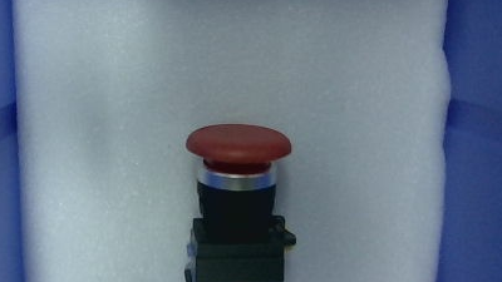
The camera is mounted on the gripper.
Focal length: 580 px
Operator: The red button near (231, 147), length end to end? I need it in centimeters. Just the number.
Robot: 3.7
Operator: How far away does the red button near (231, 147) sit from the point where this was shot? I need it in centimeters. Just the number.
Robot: 20.4
